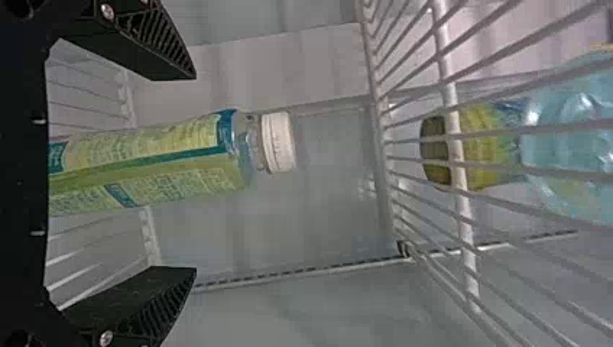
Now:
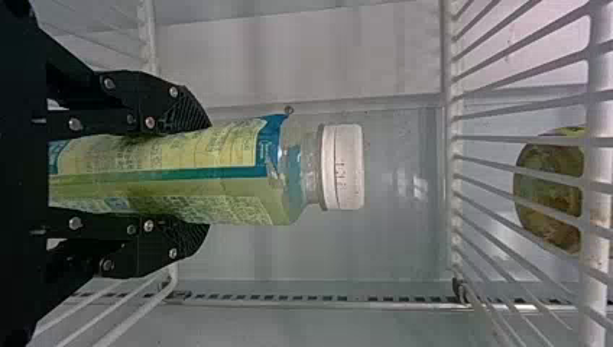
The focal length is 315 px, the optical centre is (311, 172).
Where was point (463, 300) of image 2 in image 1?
[405, 254]
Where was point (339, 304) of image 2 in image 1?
[308, 273]
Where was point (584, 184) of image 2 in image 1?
[446, 138]
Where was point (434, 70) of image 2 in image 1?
[363, 77]
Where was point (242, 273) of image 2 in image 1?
[222, 264]
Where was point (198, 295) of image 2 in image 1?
hidden
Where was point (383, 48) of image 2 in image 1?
[322, 62]
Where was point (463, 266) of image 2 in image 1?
[403, 229]
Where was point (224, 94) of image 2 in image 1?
[194, 109]
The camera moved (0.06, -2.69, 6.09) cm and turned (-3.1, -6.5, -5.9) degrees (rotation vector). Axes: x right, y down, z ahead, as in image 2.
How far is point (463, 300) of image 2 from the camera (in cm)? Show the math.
Match in image 1: (405, 254)
Lens distortion: small
Without the rotation = (405, 254) rotated by (3.1, 6.5, 5.9) degrees = (435, 250)
Parallax in y = 250 − 300 = -50 px
Pixels from centre = 250 − 172 = 78 px
Depth = (focal length × move down − pixels from centre × move ahead) ÷ parallax = (315 × (-2.69) − 78 × 6.09) ÷ (-50) = (-847.35 − 475.02) ÷ (-50) = -1322.37 ÷ (-50) = 26.4 cm
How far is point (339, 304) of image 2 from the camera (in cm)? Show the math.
Match in image 1: (308, 273)
Lens distortion: small
Without the rotation = (308, 273) rotated by (3.1, 6.5, 5.9) degrees = (334, 256)
Parallax in y = 256 − 304 = -48 px
Pixels from centre = 256 − 172 = 84 px
Depth = (focal length × move down − pixels from centre × move ahead) ÷ parallax = (315 × (-2.69) − 84 × 6.09) ÷ (-48) = (-847.35 − 511.56) ÷ (-48) = -1358.91 ÷ (-48) = 28.3 cm
